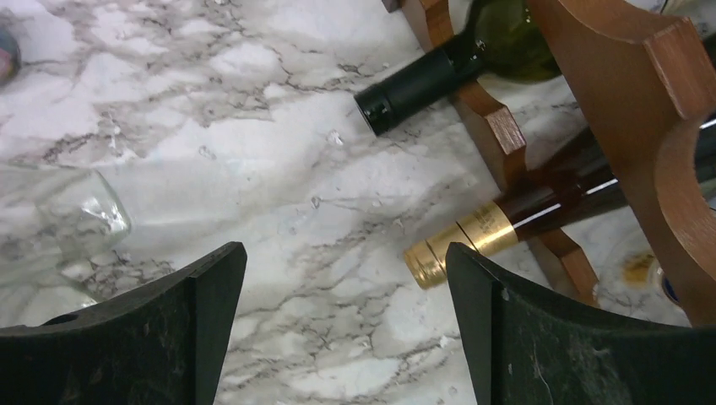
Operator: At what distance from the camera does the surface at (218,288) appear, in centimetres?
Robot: ~12.0 cm
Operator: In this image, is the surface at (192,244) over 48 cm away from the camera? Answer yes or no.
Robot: no
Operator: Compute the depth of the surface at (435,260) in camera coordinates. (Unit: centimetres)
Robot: ~21.0 cm
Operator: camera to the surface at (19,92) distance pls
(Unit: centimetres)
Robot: ~23.5 cm
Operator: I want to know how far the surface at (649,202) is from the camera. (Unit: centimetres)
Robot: ~12.9 cm
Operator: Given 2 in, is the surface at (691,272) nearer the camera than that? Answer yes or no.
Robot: no
